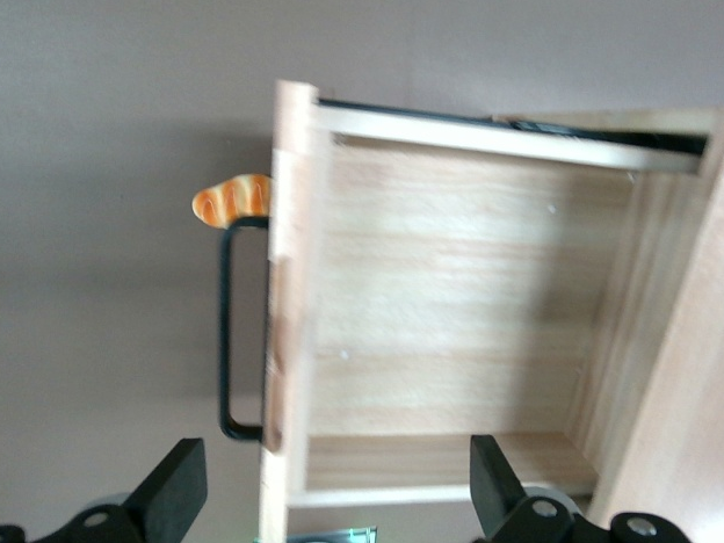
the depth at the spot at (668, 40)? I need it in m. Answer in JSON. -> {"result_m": 0.554}
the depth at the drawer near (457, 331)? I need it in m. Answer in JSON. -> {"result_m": 0.394}
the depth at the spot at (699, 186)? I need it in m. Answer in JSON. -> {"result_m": 0.264}
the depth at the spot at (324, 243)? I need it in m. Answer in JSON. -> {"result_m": 0.351}
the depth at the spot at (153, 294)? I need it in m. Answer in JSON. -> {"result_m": 0.557}
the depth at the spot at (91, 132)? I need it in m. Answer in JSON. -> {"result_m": 0.493}
